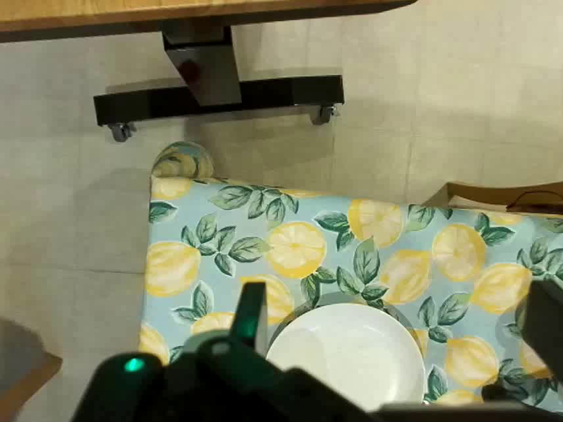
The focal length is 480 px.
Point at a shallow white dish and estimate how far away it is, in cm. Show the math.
Pixel: (345, 341)
Endpoints: (293, 321), (424, 385)
Apparent size = sqrt((424 - 293)**2 + (385 - 321)**2) = 146 px
Real size ~ 19.4 cm
Distance from the camera = focal length * real size / apparent size = 480 * 19.4 / 146 = 63.8 cm
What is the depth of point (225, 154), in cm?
136.7
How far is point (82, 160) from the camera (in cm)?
133.9
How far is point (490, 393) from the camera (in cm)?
67.1
